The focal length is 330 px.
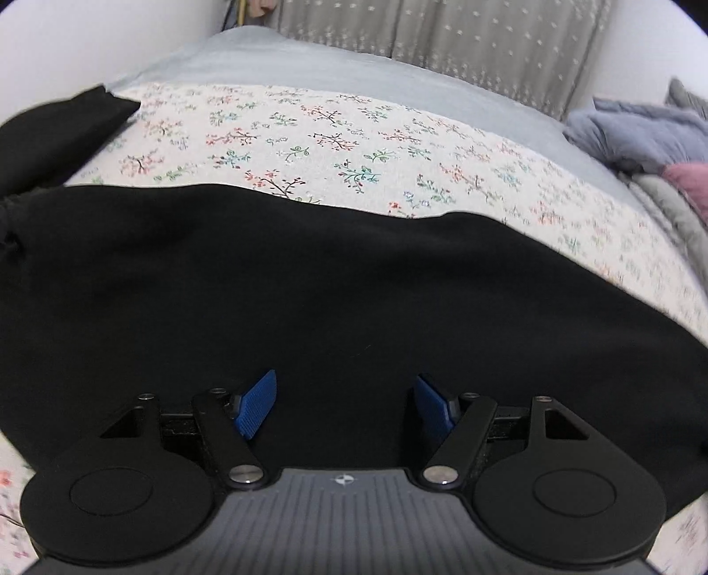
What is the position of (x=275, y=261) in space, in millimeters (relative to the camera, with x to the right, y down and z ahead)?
(-38, -22, 176)

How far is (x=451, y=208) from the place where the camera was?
0.288 m

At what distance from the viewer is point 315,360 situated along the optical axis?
0.508ft

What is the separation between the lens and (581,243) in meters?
0.304

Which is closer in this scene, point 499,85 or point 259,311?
point 259,311

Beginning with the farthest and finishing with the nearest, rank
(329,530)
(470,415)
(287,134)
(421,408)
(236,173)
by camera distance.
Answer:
(287,134)
(236,173)
(421,408)
(470,415)
(329,530)

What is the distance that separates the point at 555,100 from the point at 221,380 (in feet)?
8.504

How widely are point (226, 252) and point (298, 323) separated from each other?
0.190 ft

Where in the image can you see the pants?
(66, 128)

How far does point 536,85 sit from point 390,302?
2.439 metres

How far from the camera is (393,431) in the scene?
0.442ft

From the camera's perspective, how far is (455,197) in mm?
305

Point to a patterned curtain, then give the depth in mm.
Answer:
(442, 31), 1502 mm

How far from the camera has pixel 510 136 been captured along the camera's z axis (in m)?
0.540

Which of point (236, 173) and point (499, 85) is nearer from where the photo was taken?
point (236, 173)

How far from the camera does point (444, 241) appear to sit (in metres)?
0.212

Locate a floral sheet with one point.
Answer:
(309, 141)

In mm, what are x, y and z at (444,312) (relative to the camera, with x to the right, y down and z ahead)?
(57, 7, 184)

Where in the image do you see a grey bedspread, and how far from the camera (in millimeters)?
[309, 71], 586 millimeters

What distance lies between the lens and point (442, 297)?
0.190 meters

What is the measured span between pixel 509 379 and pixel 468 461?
0.120m
